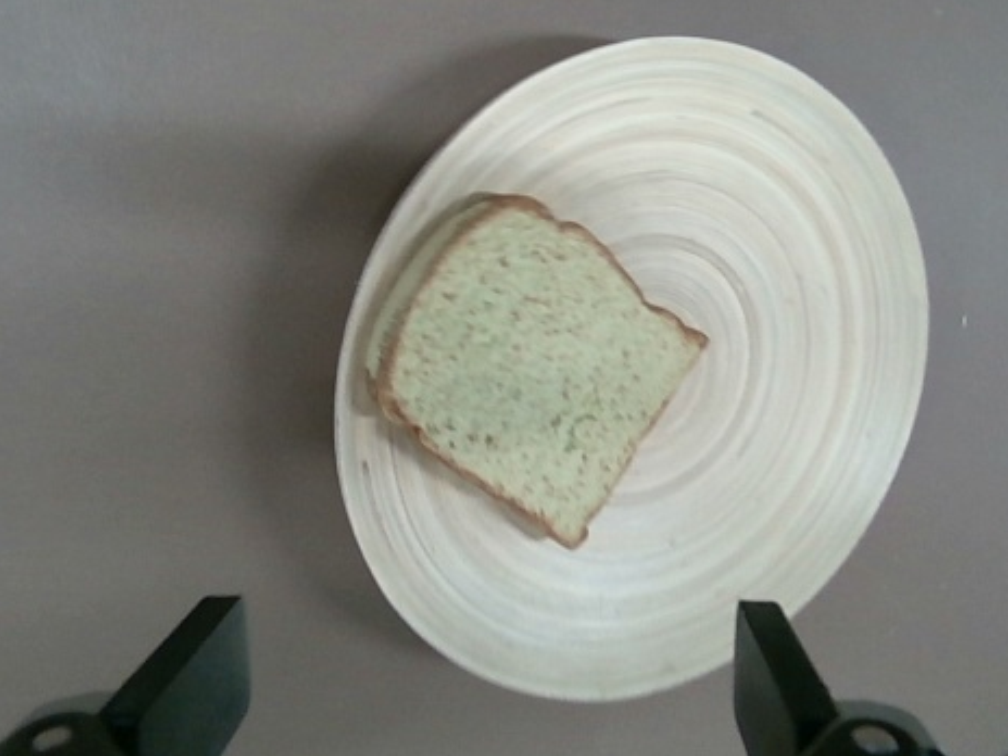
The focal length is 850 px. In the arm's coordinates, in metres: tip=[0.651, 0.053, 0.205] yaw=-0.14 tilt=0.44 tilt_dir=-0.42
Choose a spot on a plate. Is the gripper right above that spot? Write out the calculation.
Plate: pixel (750, 205)
Going straight down, the gripper lands at: (311, 388)
Error right in the picture: about 0.207 m
Error up in the picture: about 0.070 m
Picture right, in the arm's axes = (cos(yaw), sin(yaw)) = (cos(-0.14), sin(-0.14)) = (0.990, -0.140)
Picture up, in the arm's axes = (-sin(yaw), cos(yaw)) = (0.140, 0.990)
Move = error right * picture right + error up * picture up = 0.207 * (0.990, -0.140) + 0.070 * (0.140, 0.990) = (0.215, 0.040) m
Goal = tip + move = (0.651, 0.053) + (0.215, 0.040) = (0.866, 0.093) m
Distance to move = sqrt(0.215^2 + 0.040^2) = 0.219 m
Lined up (within 0.02 m)? 0.219 >= 0.02, so no
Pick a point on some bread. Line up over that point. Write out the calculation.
Bread: pixel (524, 357)
Going straight down, the gripper lands at: (311, 388)
Error right in the picture: about 0.080 m
Error up in the picture: about 0.013 m
Picture right, in the arm's axes = (cos(yaw), sin(yaw)) = (cos(-0.14), sin(-0.14)) = (0.990, -0.140)
Picture up, in the arm's axes = (-sin(yaw), cos(yaw)) = (0.140, 0.990)
Move = error right * picture right + error up * picture up = 0.080 * (0.990, -0.140) + 0.013 * (0.140, 0.990) = (0.081, 0.002) m
Goal = tip + move = (0.651, 0.053) + (0.081, 0.002) = (0.732, 0.055) m
Distance to move = sqrt(0.081^2 + 0.002^2) = 0.081 m
Lined up already (within 0.02 m)? 0.081 >= 0.02, so no
